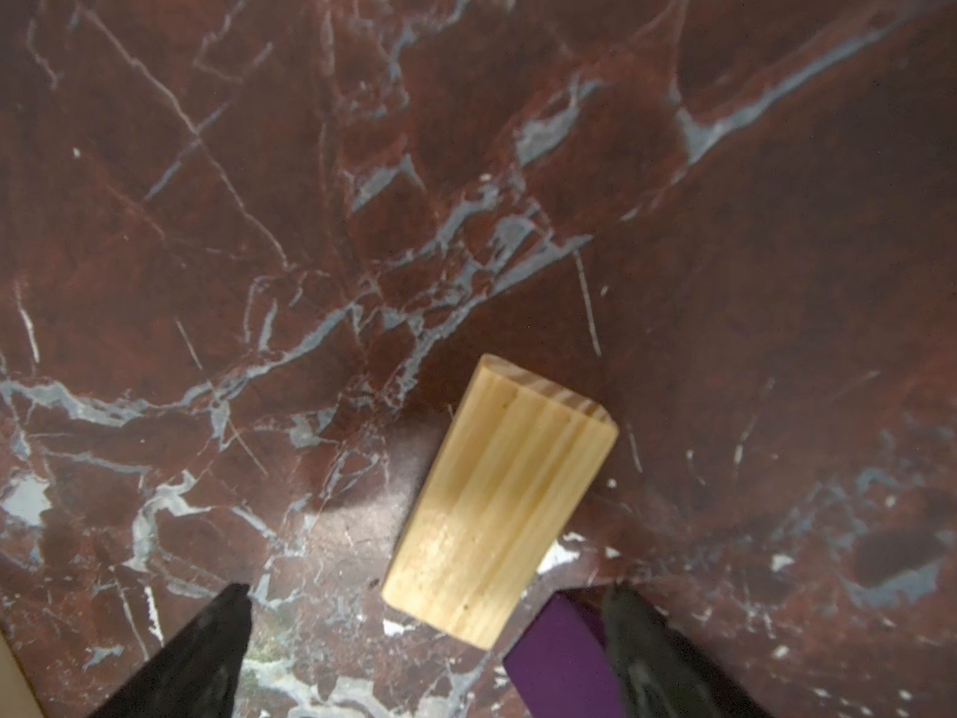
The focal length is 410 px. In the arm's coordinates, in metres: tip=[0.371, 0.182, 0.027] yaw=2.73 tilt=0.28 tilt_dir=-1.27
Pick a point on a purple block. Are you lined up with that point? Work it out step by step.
Purple block: pixel (555, 665)
Going straight down, the gripper lands at: (420, 594)
Error right in the picture ~ 0.033 m
Error up in the picture ~ -0.021 m
Picture right, in the arm's axes = (cos(yaw), sin(yaw)) = (cos(2.73), sin(2.73)) = (-0.916, 0.400)
Picture up, in the arm's axes = (-sin(yaw), cos(yaw)) = (-0.400, -0.916)
Move = error right * picture right + error up * picture up = 0.033 * (-0.916, 0.400) + (-0.021) * (-0.400, -0.916) = (-0.022, 0.032) m
Target = tip + move = (0.371, 0.182) + (-0.022, 0.032) = (0.349, 0.214) m
Distance to move = sqrt((-0.022)**2 + 0.032**2) = 0.039 m
Lined up (within 0.02 m)? 0.039 >= 0.02, so no
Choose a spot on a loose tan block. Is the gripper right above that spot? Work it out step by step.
Loose tan block: pixel (498, 501)
Going straight down, the gripper lands at: (420, 594)
Error right in the picture ~ 0.017 m
Error up in the picture ~ 0.025 m
Picture right, in the arm's axes = (cos(yaw), sin(yaw)) = (cos(2.73), sin(2.73)) = (-0.916, 0.400)
Picture up, in the arm's axes = (-sin(yaw), cos(yaw)) = (-0.400, -0.916)
Move = error right * picture right + error up * picture up = 0.017 * (-0.916, 0.400) + 0.025 * (-0.400, -0.916) = (-0.026, -0.016) m
Target = tip + move = (0.371, 0.182) + (-0.026, -0.016) = (0.345, 0.166) m
Distance to move = sqrt((-0.026)**2 + (-0.016)**2) = 0.031 m
Lined up (within 0.02 m)? 0.031 >= 0.02, so no
